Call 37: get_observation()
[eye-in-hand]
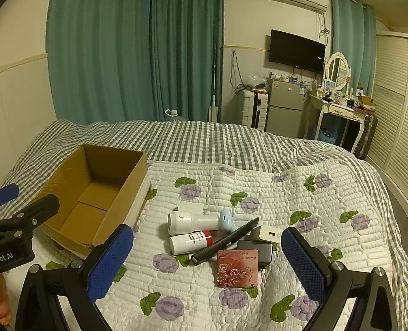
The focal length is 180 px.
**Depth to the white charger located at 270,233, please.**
around 285 millimeters

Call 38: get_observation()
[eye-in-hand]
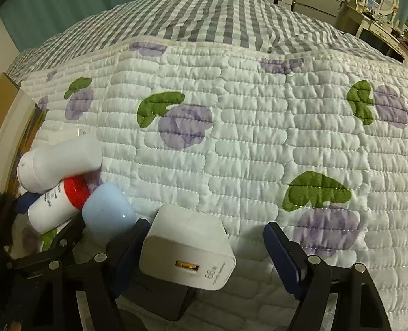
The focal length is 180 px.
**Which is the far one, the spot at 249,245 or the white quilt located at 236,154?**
the white quilt located at 236,154

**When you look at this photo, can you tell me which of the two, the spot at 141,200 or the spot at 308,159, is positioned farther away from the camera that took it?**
the spot at 141,200

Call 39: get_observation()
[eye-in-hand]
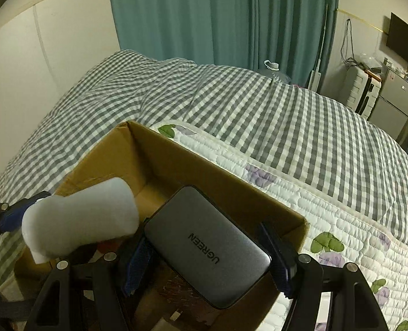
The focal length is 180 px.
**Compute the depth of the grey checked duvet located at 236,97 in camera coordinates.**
around 329 millimeters

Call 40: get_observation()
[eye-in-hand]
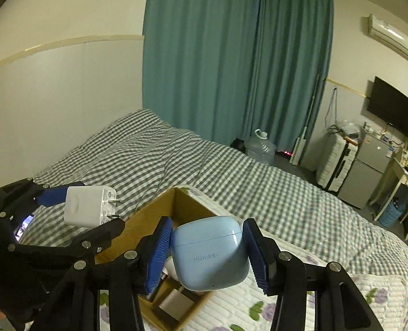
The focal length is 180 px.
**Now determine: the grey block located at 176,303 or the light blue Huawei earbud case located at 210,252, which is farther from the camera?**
the grey block

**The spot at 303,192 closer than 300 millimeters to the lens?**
no

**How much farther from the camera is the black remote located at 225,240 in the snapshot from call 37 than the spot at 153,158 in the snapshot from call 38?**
149 millimeters

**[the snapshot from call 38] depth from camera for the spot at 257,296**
around 92 millimeters

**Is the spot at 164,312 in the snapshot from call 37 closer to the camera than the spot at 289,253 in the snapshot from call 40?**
no

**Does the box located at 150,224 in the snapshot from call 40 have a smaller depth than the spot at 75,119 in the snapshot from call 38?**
no

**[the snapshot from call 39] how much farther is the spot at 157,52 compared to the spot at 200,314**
around 752 millimeters

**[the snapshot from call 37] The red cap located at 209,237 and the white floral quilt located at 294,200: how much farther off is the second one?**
around 54 millimeters

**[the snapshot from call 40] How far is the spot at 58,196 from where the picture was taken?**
around 132 millimeters

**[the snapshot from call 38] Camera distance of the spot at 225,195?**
around 131 millimeters

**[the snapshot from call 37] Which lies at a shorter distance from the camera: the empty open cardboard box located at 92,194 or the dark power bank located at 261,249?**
the dark power bank

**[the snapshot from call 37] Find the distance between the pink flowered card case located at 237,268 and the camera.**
around 252 millimeters

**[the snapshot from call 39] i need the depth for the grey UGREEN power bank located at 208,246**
around 80 millimeters

